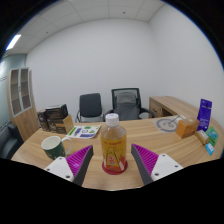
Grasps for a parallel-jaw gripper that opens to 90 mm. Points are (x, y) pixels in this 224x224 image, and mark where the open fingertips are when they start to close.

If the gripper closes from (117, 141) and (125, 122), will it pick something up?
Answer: No

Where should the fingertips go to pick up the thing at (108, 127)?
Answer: [[98, 132], [126, 124]]

